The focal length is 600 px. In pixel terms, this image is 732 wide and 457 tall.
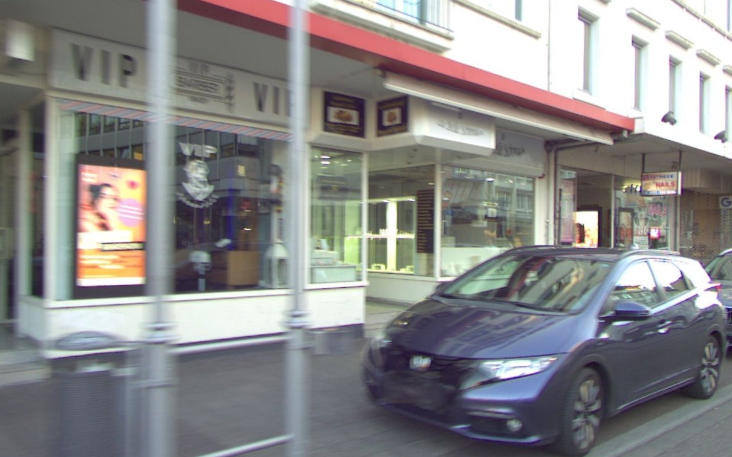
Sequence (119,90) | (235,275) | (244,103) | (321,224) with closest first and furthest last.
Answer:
(119,90) → (244,103) → (235,275) → (321,224)

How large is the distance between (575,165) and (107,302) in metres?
10.5

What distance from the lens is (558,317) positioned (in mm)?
4461

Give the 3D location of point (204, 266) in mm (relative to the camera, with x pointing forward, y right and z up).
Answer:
(8301, -2292, -515)

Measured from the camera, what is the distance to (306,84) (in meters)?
3.38

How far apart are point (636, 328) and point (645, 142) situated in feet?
29.7

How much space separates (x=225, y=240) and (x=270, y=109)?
187 cm

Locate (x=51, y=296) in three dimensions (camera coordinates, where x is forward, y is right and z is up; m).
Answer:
(5.71, -3.12, -0.65)

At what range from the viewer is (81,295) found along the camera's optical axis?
231 inches

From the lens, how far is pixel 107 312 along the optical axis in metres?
6.11

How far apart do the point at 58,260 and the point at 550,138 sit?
31.4ft

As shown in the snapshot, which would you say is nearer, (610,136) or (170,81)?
(170,81)

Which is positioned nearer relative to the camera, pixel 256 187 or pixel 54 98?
pixel 54 98

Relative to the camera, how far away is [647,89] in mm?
15898

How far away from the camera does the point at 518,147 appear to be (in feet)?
36.7

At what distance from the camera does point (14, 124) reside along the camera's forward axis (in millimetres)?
7462

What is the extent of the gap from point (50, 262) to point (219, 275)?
2824 mm

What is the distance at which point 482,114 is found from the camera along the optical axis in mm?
8902

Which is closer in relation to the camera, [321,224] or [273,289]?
[273,289]

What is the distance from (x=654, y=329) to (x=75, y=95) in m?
5.72

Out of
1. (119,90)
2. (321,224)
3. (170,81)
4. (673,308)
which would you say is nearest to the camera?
(170,81)

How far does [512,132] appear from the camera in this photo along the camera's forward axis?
1106cm

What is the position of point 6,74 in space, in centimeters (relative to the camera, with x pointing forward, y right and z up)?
(543, -339, 140)
